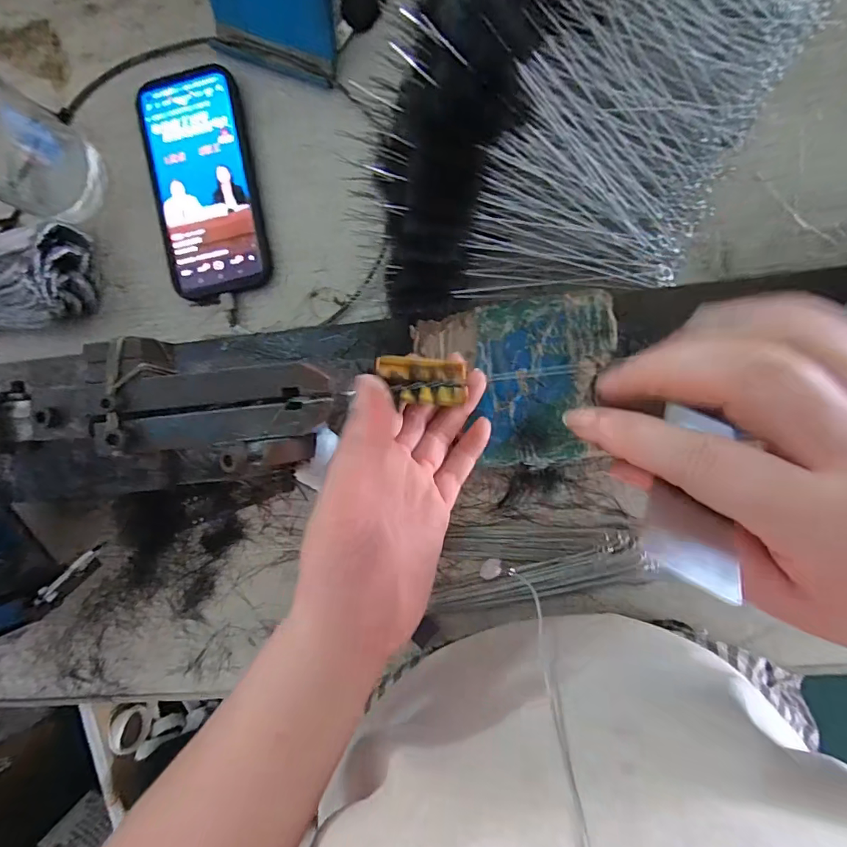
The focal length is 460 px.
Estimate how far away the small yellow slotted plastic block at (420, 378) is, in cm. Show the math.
Opposite edges: (374, 372), (467, 371)
Real size across the view ≈ 5.0 cm
Size in the image = √((467 - 374)² + (372 - 371)²) = 93 px
Distance = focal length × real size / size in the image = 460 × 5.0 / 93 = 24.7 cm
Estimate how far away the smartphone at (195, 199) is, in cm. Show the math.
Opposite edges: (183, 70), (228, 294)
Real size across the view ≈ 17.5 cm
Size in the image = √((228 - 183)² + (294 - 70)²) = 228 px
Distance = focal length × real size / size in the image = 460 × 17.5 / 228 = 35.3 cm
